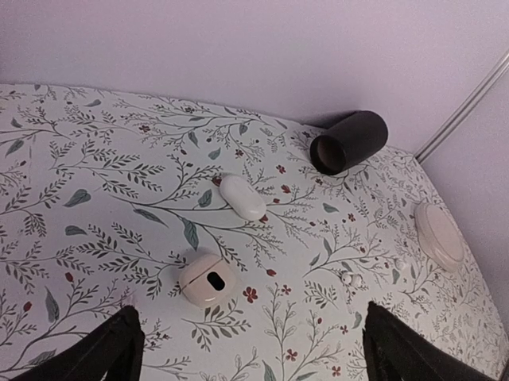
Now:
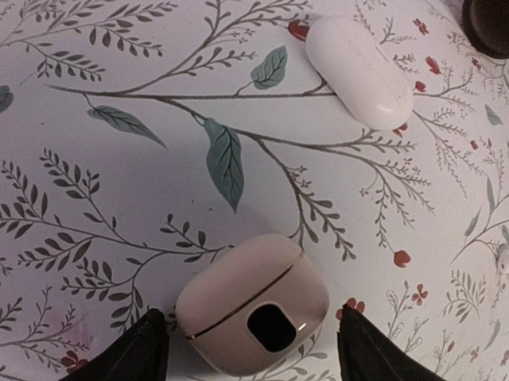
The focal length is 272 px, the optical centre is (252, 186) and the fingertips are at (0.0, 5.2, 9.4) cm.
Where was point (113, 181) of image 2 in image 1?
[147, 237]
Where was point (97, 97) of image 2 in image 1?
[137, 205]
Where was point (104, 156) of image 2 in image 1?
[143, 228]
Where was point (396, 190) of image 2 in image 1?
[263, 245]
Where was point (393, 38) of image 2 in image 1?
[262, 179]
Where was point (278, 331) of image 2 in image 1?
[218, 282]
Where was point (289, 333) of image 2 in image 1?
[222, 284]
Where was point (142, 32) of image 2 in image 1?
[152, 179]
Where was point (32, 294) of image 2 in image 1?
[105, 283]
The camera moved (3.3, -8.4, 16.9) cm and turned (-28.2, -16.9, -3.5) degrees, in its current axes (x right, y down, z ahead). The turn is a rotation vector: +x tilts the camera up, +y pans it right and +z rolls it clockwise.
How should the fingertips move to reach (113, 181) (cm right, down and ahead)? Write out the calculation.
Same point in image 1: (147, 237)
Lens distortion: significant, but it mostly cancels in the depth
Corrected for the turn = (147, 237) rotated by (28.2, 16.9, 3.5) degrees = (233, 96)
Disparity in x = 233 - 113 = 120 px
Pixels from centre = 233 - 252 = -19 px
Depth = (focal length · move right - pixels from centre · move ahead) / disparity = (272 · 3.3 - (-19) · 16.9) / 120 = (897.6 - (-321.1)) / 120 = 1218.7 / 120 = 10.2 cm
Right of the camera ≈ -5.7 cm
Down from the camera ≈ -0.2 cm
Offset = (right, down, depth) - fingertips = (-5.7, -0.2, 10.2) - (0.0, 5.2, 9.4) = (-5.7, -5.4, 0.8) cm
Between the fingers? no
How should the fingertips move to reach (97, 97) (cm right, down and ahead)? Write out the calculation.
Same point in image 1: (137, 205)
Lens distortion: too large to triangulate
Estimated depth ≈ 10.6 cm
Right of the camera ≈ -7.1 cm
Down from the camera ≈ -4.1 cm
Offset = (right, down, depth) - fingertips = (-7.1, -4.1, 10.6) - (0.0, 5.2, 9.4) = (-7.1, -9.3, 1.2) cm
Between the fingers? no
